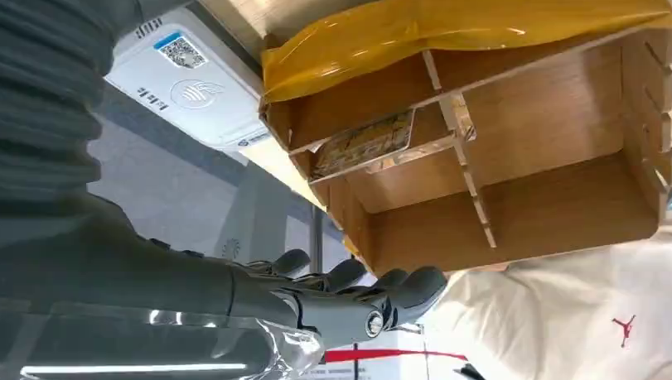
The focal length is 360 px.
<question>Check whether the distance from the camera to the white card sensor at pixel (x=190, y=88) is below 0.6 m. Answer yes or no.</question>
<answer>yes</answer>
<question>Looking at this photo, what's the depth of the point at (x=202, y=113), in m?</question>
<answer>0.280 m</answer>
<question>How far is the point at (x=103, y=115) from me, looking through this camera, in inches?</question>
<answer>55.5 in</answer>
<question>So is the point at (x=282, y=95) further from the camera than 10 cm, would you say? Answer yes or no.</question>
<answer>yes</answer>
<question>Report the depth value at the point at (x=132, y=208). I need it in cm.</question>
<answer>224.8 cm</answer>
